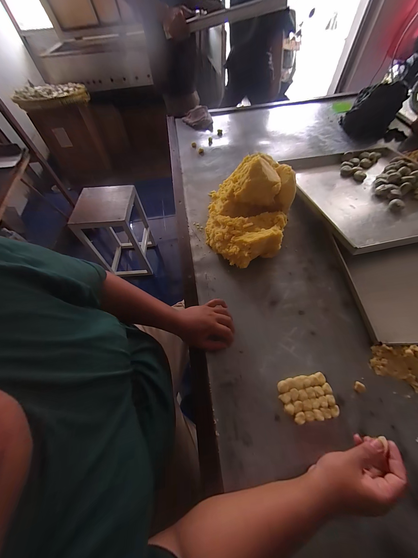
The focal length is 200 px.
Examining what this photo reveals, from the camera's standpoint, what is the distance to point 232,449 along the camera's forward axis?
0.380 m

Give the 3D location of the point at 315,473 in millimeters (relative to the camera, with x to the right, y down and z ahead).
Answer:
(164, 300, 309)

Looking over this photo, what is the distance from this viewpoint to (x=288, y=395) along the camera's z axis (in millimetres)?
411

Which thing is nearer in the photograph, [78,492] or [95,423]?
[78,492]

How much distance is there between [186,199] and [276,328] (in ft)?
1.906

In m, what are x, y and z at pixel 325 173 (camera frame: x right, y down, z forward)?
(0.467, -0.422, 0.800)

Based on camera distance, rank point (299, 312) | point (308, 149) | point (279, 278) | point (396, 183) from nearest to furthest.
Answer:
point (299, 312) → point (279, 278) → point (396, 183) → point (308, 149)

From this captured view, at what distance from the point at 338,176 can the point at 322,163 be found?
95 mm

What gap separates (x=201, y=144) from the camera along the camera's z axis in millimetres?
977

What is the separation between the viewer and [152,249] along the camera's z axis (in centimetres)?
154.6

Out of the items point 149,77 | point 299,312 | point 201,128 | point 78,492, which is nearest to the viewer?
point 78,492

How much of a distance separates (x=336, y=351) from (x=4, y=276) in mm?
593

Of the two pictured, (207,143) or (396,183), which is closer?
(396,183)

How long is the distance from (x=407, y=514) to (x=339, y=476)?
167 mm

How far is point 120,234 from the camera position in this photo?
145.6 cm

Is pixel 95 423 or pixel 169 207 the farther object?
pixel 169 207

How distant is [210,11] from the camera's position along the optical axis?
111.6 cm

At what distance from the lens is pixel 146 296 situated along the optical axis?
0.460 meters

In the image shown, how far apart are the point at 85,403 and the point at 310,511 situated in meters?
0.337

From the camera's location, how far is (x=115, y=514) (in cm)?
19.1

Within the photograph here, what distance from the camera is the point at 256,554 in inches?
10.19

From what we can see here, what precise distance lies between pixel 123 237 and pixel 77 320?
53.43 inches

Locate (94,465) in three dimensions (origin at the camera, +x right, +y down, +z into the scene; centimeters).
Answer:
(-11.1, 18.2, 19.5)
